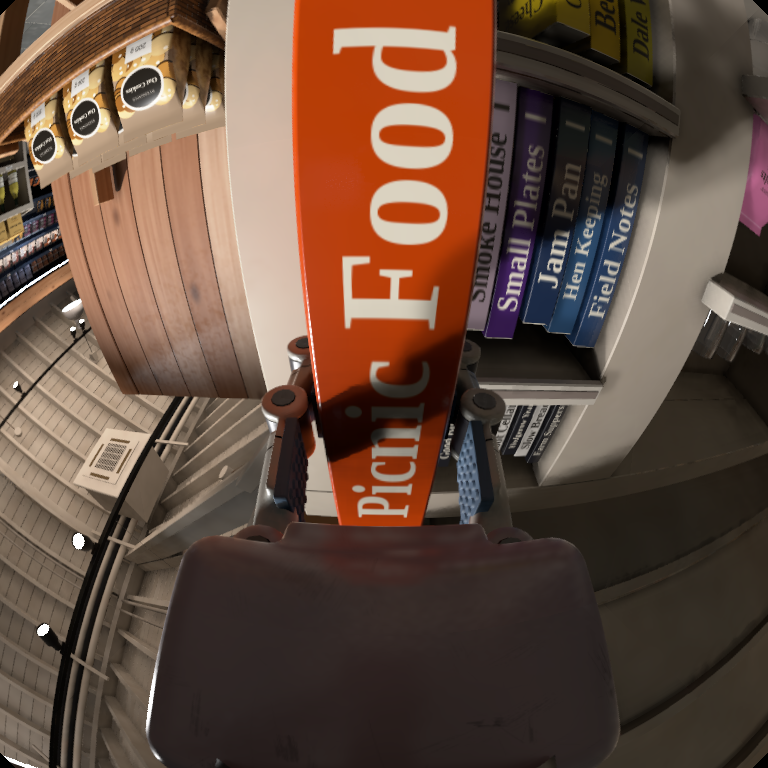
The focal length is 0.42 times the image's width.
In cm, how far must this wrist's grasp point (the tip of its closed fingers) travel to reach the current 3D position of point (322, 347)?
7.0

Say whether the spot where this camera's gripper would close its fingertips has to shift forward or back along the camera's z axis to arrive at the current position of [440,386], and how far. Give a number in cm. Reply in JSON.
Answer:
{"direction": "back", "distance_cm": 6.1}

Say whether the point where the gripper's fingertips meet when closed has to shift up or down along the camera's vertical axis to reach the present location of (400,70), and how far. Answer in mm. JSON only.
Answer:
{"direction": "up", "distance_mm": 39}

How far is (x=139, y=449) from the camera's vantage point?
2.668 metres

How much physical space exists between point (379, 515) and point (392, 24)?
14.5 cm

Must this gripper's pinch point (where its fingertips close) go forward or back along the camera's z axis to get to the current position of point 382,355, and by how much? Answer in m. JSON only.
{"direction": "back", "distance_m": 0.067}

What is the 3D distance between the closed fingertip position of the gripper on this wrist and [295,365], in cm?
4.0

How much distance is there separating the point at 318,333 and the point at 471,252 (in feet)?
0.120

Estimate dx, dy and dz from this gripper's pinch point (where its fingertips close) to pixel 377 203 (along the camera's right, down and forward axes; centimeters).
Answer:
(-0.1, -1.9, -8.8)

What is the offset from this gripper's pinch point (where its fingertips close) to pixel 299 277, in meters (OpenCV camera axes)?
(-0.072, -0.077, 0.119)

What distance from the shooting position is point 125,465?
247.8 centimetres

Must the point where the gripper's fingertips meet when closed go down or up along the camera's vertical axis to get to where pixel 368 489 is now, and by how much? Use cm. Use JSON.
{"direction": "down", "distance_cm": 5.1}

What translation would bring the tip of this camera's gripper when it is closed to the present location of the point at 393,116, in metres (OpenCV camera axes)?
(0.002, -0.031, -0.098)

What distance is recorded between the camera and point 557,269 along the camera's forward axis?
27.2 centimetres

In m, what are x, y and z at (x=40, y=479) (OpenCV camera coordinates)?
(-4.400, 1.223, 2.260)

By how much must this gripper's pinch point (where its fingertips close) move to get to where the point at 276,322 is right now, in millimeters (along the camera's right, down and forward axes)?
(-101, -44, 146)

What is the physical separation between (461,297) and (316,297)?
30 millimetres

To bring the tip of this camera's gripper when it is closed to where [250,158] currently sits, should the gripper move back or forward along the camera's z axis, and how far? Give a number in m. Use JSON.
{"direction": "forward", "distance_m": 0.051}

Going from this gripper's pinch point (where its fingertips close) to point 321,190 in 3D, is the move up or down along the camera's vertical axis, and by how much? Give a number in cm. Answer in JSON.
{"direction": "up", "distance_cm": 2.1}

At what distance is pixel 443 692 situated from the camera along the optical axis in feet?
0.094
